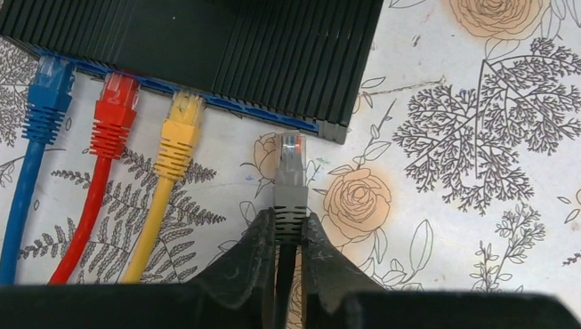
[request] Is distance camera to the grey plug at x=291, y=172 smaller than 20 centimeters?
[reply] Yes.
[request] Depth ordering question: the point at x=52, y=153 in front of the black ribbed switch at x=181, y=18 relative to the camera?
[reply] No.
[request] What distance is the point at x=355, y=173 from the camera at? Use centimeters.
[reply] The point at x=355, y=173 sits about 15.7 centimeters away.
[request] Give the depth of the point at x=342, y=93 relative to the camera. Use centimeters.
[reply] The depth is 13.4 centimeters.
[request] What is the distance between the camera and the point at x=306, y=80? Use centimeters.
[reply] Estimated at 13.6 centimeters.
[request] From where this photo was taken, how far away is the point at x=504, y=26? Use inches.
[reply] About 6.3 inches from the camera.
